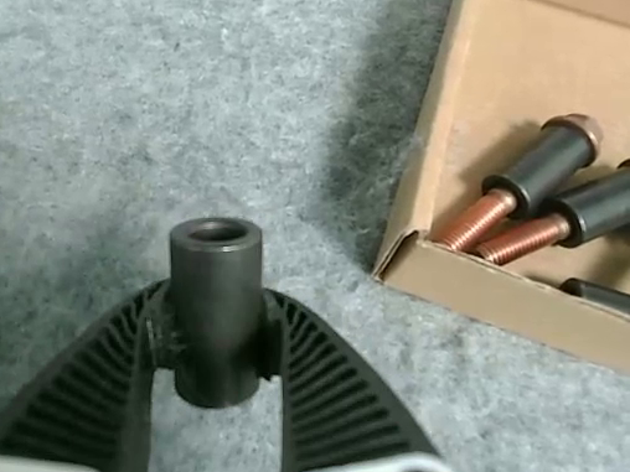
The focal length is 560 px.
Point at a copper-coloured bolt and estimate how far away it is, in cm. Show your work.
Pixel: (564, 149)
Edge pixels: (505, 171), (537, 205)
Apparent size = sqrt((537 - 505)^2 + (205 - 171)^2) = 47 px
Physical size ≈ 1.4 cm
Depth = focal length * physical size / apparent size = 560 * 1.4 / 47 = 16.7 cm
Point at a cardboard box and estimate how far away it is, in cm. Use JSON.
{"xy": [535, 50], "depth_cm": 21.9}
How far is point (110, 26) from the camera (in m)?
0.21
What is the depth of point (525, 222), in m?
0.18
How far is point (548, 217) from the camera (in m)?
0.17
